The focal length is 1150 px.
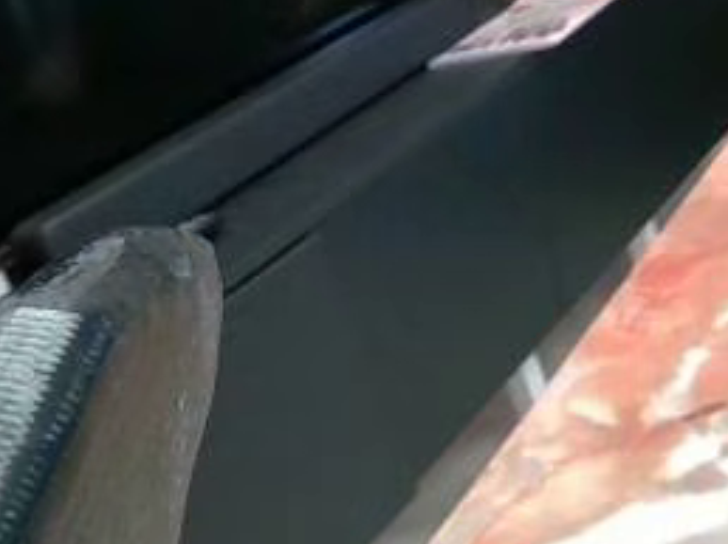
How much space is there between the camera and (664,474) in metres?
0.31

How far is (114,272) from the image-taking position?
8.3 centimetres

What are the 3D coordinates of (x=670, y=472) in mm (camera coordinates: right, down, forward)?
(82, 53, 309)

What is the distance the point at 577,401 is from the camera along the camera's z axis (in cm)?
35.9

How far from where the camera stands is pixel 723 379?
338 millimetres

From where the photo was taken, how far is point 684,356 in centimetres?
35.8

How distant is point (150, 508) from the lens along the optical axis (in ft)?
0.27

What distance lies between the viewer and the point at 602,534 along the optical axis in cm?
29.7

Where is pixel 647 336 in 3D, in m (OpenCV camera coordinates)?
(0.094, 0.021, 0.378)

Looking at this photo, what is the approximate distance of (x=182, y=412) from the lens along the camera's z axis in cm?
9.3

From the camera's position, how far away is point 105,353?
0.07 meters
